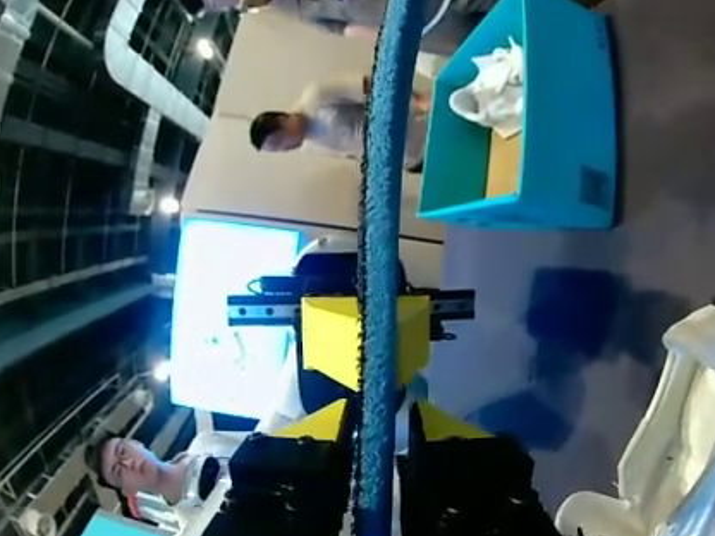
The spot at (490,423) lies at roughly 563 mm from the camera.
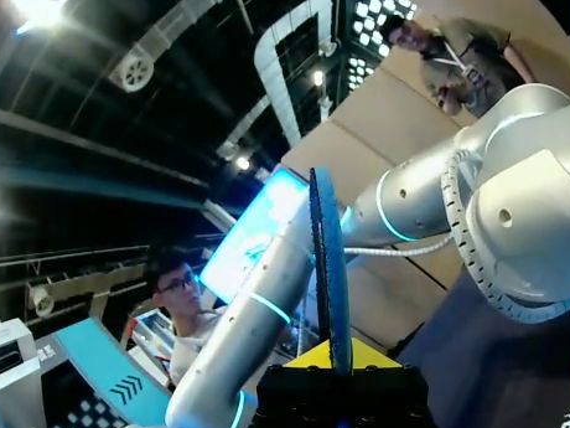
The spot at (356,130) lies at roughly 2182 mm from the camera.
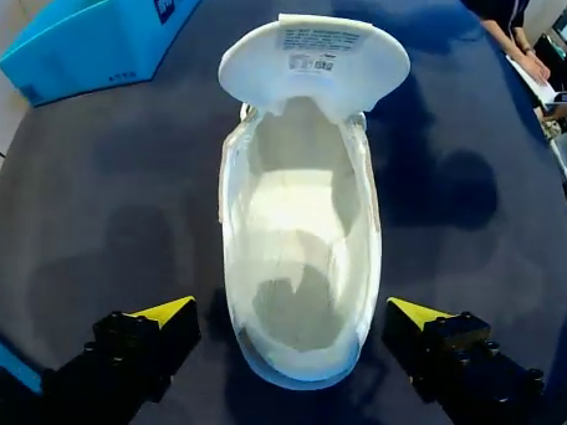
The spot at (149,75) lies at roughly 285 mm from the camera.
